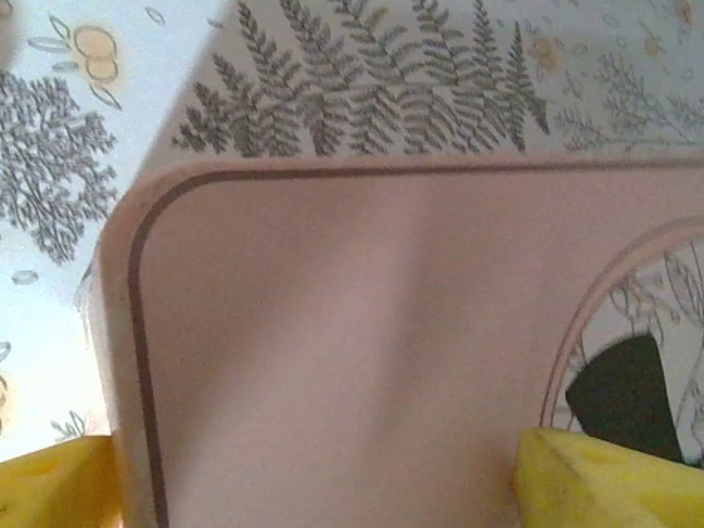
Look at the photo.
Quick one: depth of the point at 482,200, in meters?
0.102 m

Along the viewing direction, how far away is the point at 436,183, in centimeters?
9.7 cm

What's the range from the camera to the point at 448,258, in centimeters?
9.7 cm

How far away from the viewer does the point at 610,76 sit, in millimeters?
273 mm

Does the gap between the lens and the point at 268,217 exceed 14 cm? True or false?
False

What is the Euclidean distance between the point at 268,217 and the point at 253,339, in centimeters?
1.7 cm

